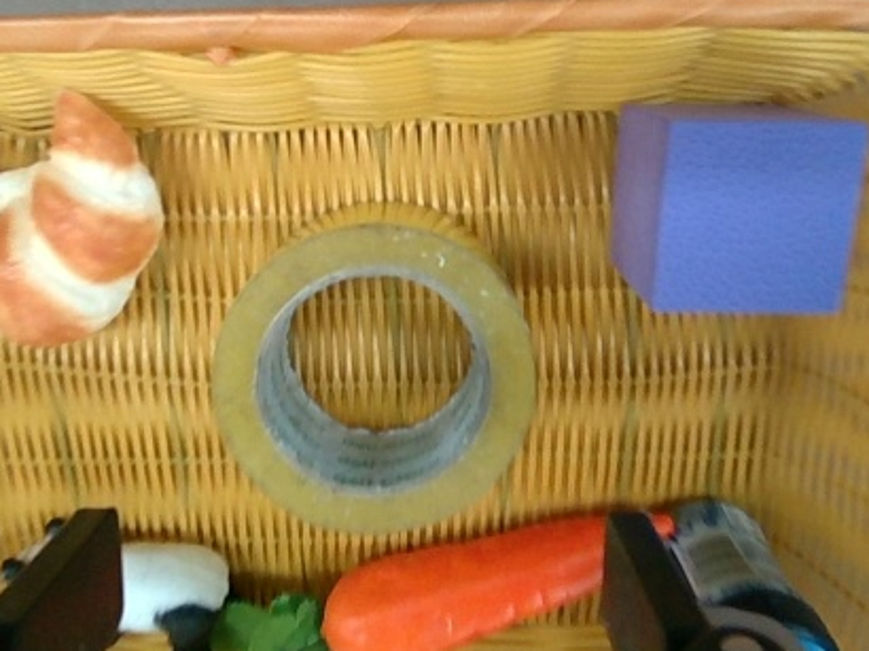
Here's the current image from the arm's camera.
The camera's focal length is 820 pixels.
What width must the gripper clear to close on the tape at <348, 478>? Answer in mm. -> 113mm.
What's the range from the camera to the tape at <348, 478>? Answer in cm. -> 29.5cm.
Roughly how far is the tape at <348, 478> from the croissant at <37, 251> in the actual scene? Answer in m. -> 0.133m.
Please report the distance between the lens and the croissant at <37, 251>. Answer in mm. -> 273mm.
